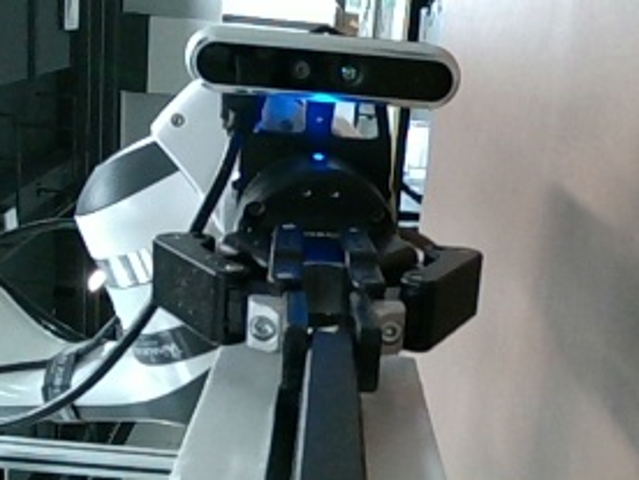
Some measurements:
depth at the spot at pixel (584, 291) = 52.1 cm
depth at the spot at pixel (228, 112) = 34.8 cm
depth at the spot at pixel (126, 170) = 47.7 cm
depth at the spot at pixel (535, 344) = 63.2 cm
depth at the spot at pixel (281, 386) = 24.7 cm
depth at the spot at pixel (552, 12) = 66.5 cm
